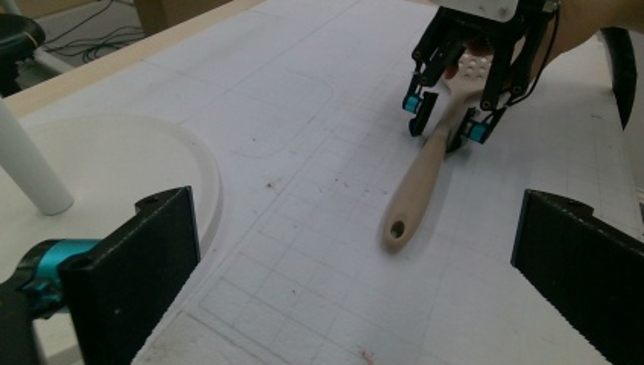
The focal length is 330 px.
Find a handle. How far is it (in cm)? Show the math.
Pixel: (410, 199)
Edge pixels: (410, 168), (437, 178)
Apparent size = √((437 - 410)² + (178 - 168)²) = 29 px
Physical size ≈ 2.2 cm
Depth = focal length × physical size / apparent size = 330 × 2.2 / 29 = 25.0 cm
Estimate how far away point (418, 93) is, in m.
0.294
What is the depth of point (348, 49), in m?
0.441
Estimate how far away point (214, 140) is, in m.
0.292
